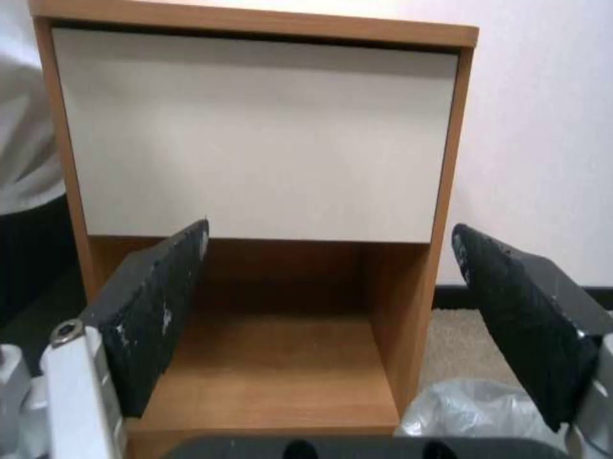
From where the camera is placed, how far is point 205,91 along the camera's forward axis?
0.28 meters

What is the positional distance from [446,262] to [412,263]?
1.162 feet

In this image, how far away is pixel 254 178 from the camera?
0.30 meters

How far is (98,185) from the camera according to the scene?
30.2 cm

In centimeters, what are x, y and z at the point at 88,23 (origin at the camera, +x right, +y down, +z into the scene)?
(-18.3, -13.1, 25.9)

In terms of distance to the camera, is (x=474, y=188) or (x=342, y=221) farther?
(x=474, y=188)

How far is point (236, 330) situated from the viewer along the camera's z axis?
555 millimetres

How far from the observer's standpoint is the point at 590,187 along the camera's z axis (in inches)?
25.60

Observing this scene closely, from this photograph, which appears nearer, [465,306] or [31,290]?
[31,290]

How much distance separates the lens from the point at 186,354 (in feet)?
1.65

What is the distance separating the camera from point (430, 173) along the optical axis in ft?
1.03

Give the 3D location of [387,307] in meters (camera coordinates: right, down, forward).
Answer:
(0.129, 0.092, 0.491)

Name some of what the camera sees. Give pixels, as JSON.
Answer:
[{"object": "bag", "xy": [466, 407]}]

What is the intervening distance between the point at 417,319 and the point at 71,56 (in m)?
0.41

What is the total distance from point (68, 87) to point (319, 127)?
22.9 cm

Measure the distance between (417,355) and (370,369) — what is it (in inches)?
4.79

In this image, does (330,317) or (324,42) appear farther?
(330,317)

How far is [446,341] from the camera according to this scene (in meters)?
0.68
